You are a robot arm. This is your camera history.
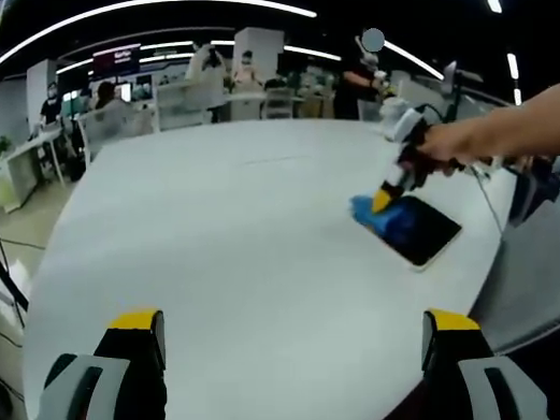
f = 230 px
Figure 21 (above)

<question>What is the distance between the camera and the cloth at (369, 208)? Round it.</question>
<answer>Around 0.39 m</answer>
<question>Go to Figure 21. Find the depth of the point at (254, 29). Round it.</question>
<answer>Around 3.54 m</answer>
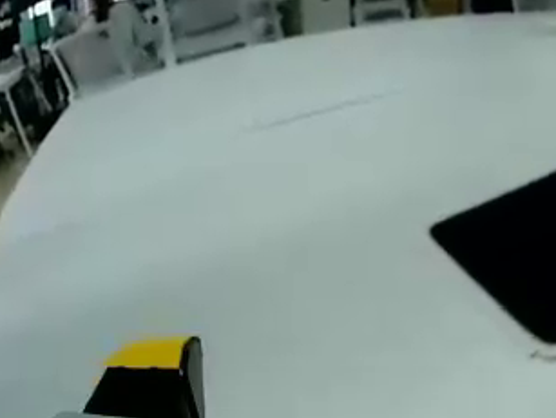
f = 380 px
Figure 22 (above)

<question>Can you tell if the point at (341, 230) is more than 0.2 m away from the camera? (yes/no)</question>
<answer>Yes</answer>
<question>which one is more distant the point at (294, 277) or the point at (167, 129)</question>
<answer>The point at (167, 129)</answer>
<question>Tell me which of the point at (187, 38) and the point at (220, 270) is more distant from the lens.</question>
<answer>The point at (187, 38)</answer>
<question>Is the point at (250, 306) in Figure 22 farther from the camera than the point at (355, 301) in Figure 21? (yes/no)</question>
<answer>Yes</answer>
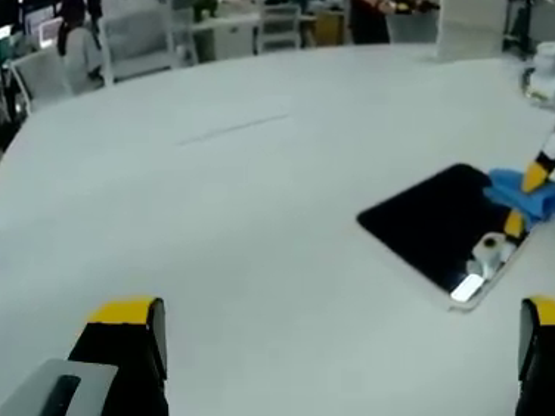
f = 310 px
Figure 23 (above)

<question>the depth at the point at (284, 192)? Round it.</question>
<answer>Around 0.41 m</answer>
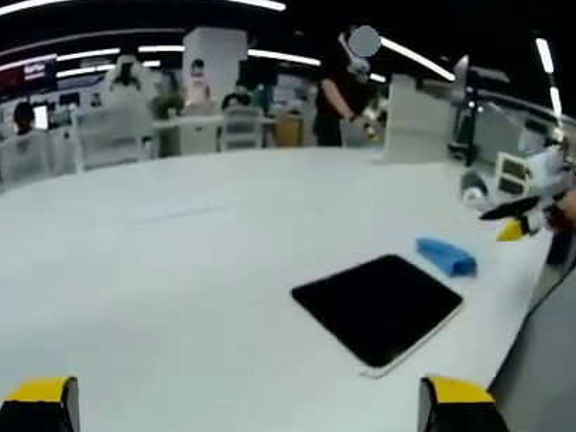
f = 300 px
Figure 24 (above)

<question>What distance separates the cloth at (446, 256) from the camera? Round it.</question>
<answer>Around 0.48 m</answer>
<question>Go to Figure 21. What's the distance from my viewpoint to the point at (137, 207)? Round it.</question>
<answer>Around 0.40 m</answer>
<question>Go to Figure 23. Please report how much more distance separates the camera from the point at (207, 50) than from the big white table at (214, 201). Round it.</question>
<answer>Around 2.30 m</answer>
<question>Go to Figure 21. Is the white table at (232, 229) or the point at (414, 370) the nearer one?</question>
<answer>The point at (414, 370)</answer>
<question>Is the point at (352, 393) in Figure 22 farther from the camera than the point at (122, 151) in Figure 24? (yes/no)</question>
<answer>No</answer>
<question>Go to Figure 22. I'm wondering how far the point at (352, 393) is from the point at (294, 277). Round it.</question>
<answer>Around 0.12 m</answer>
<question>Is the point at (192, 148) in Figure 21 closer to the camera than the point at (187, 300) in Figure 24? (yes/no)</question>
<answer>No</answer>
